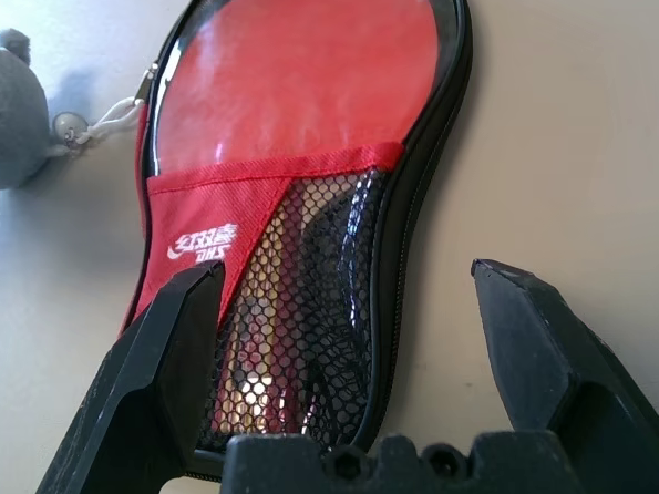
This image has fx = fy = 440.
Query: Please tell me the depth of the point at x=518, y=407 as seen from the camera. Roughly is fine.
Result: Estimated at 4 inches.
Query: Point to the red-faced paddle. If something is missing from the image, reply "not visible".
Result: x=299, y=263
